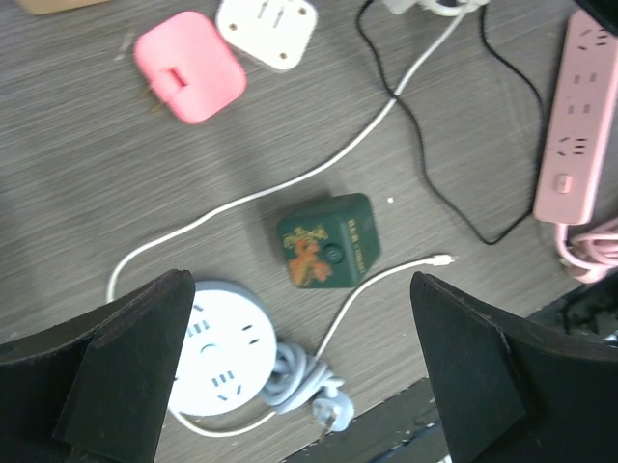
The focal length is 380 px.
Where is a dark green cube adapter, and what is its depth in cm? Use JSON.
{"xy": [328, 242], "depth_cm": 26.0}
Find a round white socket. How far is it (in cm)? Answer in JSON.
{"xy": [214, 360], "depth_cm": 28.6}
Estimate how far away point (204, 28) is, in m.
0.260
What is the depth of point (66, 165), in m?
0.264
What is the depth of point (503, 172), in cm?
37.7
